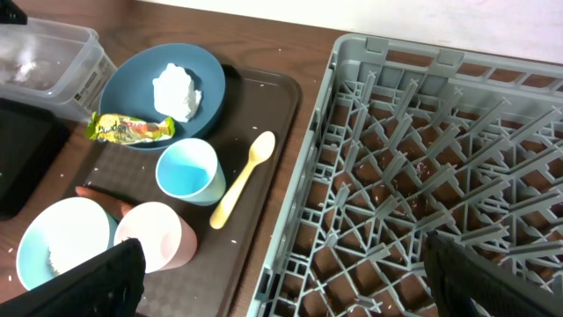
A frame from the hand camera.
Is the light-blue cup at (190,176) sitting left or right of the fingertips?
Left
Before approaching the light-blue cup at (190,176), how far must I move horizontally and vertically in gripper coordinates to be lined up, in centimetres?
Left 12.3 cm / down 11.6 cm
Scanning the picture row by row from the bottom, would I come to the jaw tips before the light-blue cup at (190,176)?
Yes
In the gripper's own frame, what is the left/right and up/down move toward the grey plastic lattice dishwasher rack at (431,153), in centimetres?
Right 20.8 cm / down 8.7 cm
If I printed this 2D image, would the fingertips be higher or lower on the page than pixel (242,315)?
Higher
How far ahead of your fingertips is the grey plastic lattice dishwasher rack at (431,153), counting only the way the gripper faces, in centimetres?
28.8 cm
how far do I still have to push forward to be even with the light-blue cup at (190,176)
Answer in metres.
0.273 m
